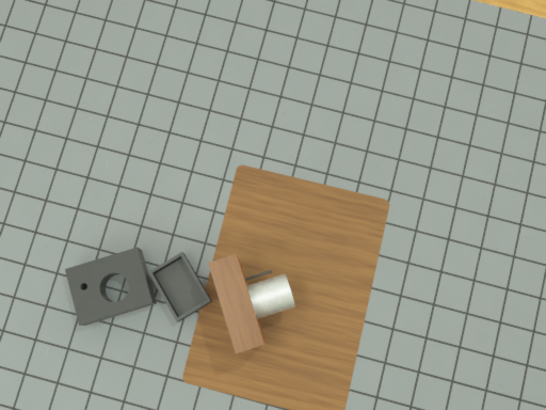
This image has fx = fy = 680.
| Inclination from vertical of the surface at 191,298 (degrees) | 90° |
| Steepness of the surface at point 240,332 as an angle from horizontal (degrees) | 0° |
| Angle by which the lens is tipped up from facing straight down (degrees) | 10° |
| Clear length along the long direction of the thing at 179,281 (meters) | 0.081 m |
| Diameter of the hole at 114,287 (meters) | 0.046 m |
